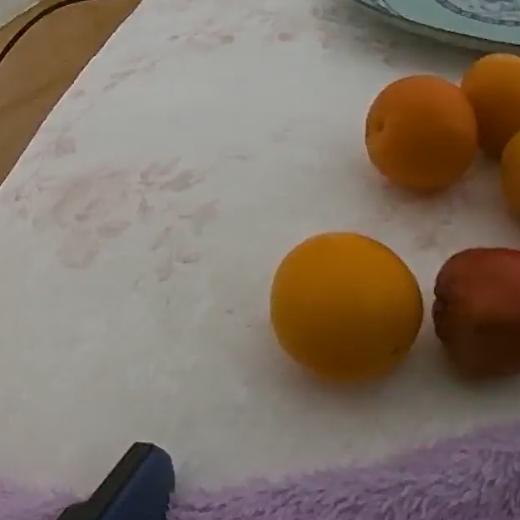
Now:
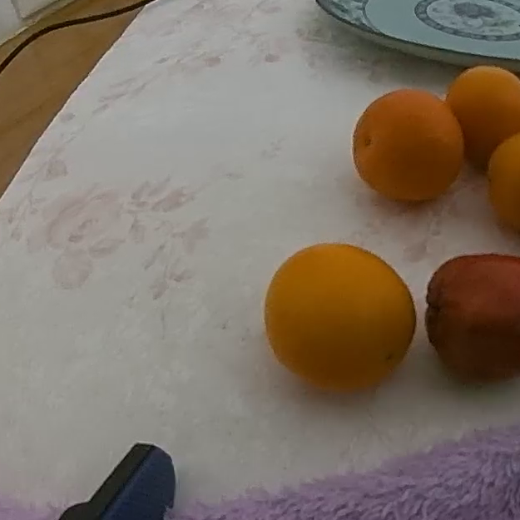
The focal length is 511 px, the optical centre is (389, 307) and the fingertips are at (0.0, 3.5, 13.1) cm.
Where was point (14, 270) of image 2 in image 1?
[20, 250]
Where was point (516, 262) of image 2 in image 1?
out of view
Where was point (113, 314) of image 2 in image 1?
[118, 296]
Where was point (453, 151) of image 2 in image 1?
[466, 139]
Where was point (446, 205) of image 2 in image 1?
[458, 194]
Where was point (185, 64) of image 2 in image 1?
[198, 41]
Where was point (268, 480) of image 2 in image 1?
[270, 470]
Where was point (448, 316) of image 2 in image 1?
[456, 312]
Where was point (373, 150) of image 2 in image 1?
[386, 136]
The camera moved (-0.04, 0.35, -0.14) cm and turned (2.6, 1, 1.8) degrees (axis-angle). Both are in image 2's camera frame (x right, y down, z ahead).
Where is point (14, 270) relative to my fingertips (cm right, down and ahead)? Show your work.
Match in image 1: (20, 250)
Lens distortion: too large to triangulate
Depth ≈ 14.6 cm
Right of the camera ≈ -13.4 cm
Down from the camera ≈ -1.3 cm
From the fingertips = (right, down, depth) - fingertips = (-13.4, -1.3, 14.6) - (0.0, 3.5, 13.1) = (-13.4, -4.8, 1.5) cm
Between the fingers? no
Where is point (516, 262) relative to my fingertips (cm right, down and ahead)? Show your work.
Match in image 1: out of view, so can't triangulate
Depth ≈ 11.5 cm
Right of the camera = (x - centre x) * depth / focal length = (516 - 389) * 11.5 / 511 = 2.9 cm
Down from the camera = (y - centre y) * depth / focal length = (262 - 307) * 11.5 / 511 = -1.0 cm
From the fingertips = (right, down, depth) - fingertips = (2.9, -1.0, 11.5) - (0.0, 3.5, 13.1) = (2.9, -4.5, -1.6) cm
Between the fingers? no
